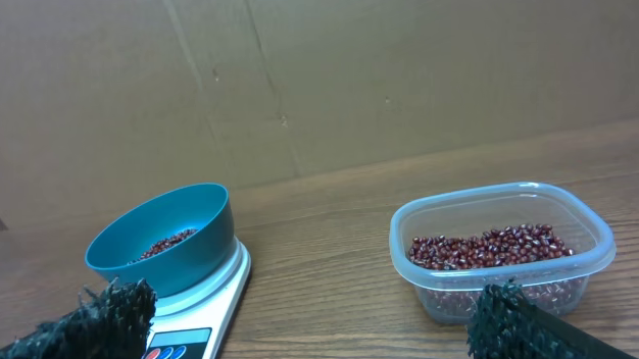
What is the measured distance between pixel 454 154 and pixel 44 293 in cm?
70.8

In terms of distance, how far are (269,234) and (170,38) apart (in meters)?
0.398

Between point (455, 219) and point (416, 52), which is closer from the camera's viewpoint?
point (455, 219)

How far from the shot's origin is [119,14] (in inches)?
23.05

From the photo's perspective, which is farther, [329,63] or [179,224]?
[329,63]

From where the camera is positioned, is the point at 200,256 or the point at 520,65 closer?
the point at 200,256

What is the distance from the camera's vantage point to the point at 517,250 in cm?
31.1

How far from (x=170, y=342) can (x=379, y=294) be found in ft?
0.699

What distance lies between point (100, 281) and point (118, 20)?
0.454m

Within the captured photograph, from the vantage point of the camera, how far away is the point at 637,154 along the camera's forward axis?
0.436 meters

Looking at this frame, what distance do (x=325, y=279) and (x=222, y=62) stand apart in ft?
1.413

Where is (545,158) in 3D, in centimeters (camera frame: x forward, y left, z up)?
(48.8, -33.4, 3.1)

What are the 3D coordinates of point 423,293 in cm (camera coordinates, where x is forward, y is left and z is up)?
(26.8, -8.4, -9.2)

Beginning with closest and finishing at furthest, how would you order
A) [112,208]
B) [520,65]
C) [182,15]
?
[520,65] < [182,15] < [112,208]

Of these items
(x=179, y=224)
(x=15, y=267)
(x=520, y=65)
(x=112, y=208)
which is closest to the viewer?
(x=179, y=224)

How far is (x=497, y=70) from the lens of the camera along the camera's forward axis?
53.3 centimetres

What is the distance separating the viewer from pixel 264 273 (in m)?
0.416

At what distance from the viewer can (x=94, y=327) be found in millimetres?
70

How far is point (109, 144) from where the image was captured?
0.700m

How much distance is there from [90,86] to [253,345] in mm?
619

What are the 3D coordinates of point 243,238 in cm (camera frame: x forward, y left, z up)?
(50.7, 11.6, -9.0)

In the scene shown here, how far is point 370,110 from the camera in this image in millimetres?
591

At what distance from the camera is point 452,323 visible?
0.286 meters
